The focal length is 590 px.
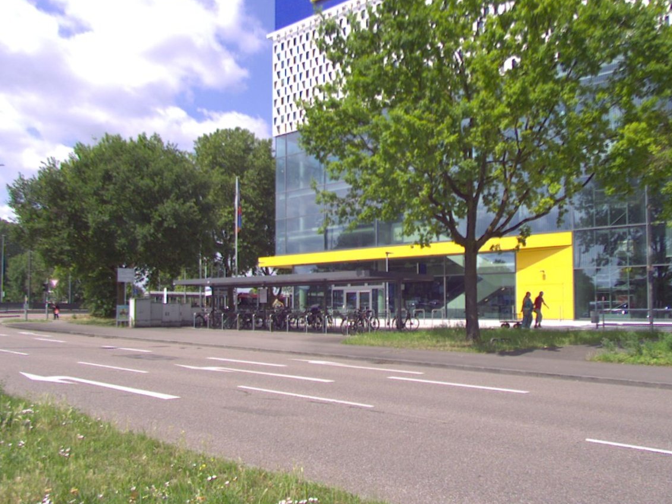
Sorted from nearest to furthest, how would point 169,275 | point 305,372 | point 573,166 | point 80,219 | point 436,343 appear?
point 305,372 < point 573,166 < point 436,343 < point 80,219 < point 169,275

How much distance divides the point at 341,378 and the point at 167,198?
25.0 meters

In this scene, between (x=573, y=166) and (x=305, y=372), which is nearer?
(x=305, y=372)

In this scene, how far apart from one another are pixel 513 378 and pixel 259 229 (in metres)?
52.7

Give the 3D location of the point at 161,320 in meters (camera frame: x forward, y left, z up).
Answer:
(34.22, 10.12, -3.86)

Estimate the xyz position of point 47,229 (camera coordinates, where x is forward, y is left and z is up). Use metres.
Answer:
(34.46, 16.60, 1.24)

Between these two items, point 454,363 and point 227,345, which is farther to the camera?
point 227,345

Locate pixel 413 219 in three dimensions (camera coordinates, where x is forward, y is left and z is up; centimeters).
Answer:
(2020, -263, 105)

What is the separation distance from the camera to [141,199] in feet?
110

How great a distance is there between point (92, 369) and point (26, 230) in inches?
1007

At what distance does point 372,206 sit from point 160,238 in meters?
15.1

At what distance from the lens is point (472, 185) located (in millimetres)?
21187

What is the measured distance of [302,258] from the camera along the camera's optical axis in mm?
48117

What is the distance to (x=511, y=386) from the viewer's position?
11.7m

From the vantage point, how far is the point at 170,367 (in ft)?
46.7

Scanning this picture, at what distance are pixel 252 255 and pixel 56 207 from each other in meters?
31.5

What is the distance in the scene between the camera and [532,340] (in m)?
21.4

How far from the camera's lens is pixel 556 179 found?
17.1 metres

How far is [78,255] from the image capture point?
3594 cm

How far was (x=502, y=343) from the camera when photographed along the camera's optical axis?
20607mm

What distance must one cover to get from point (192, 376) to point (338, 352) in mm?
8120

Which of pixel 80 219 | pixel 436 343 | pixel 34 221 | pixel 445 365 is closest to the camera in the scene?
pixel 445 365

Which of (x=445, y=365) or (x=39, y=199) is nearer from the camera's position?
(x=445, y=365)
